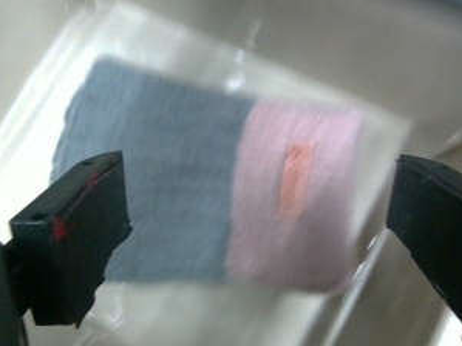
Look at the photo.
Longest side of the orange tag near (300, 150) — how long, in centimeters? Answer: About 3.9 cm, I think.
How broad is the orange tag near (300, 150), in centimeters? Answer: Approximately 1.3 cm.
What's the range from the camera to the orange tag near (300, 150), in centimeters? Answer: About 17.8 cm from the camera.
